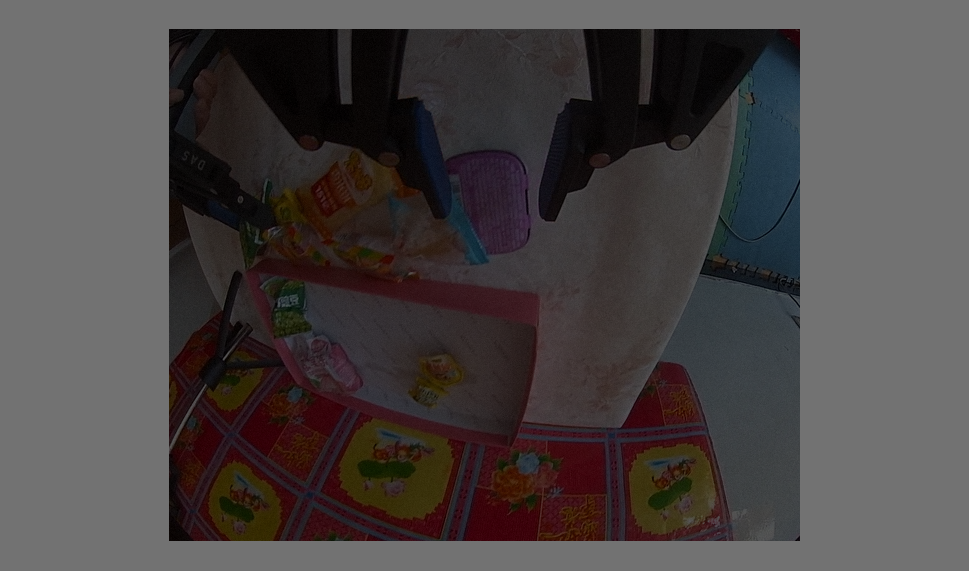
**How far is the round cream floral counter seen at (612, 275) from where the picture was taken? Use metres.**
Approximately 0.164 m

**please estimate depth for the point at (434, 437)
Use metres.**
Approximately 0.257 m

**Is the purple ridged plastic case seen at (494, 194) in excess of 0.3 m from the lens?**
No

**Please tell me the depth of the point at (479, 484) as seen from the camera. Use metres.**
Approximately 0.213 m

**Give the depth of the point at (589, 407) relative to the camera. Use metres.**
Approximately 0.236 m

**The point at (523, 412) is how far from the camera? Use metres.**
Approximately 0.212 m

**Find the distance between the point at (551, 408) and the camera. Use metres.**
Approximately 0.248 m

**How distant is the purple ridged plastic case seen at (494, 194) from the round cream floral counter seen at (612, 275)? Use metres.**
Approximately 0.091 m

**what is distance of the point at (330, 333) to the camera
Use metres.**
Approximately 0.256 m

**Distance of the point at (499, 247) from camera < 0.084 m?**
No

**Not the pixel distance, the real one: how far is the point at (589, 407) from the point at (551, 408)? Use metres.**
Approximately 0.038 m

